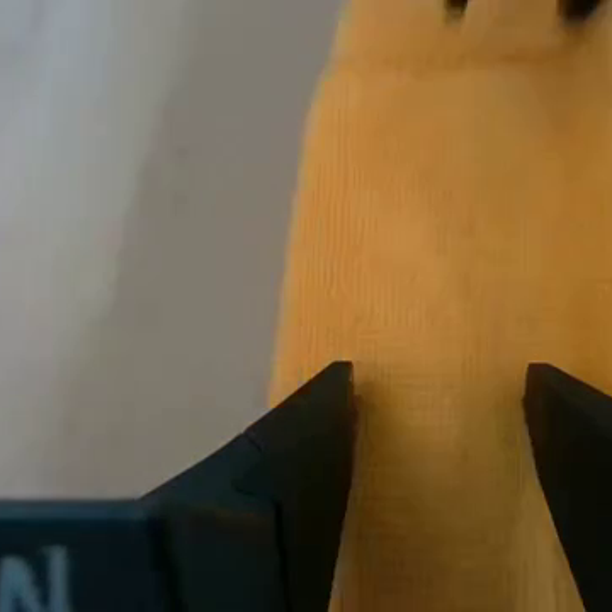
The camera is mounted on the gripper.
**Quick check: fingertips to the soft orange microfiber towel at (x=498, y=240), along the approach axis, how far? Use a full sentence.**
The soft orange microfiber towel at (x=498, y=240) lies ahead of the gripper tips, along the gripper axis, by 20 mm.

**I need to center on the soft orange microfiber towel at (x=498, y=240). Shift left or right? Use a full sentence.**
With respect to the fingers, the soft orange microfiber towel at (x=498, y=240) is located on the right.

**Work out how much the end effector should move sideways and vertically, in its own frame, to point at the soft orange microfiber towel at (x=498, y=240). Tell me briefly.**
It's 16 mm right and 27 mm up.

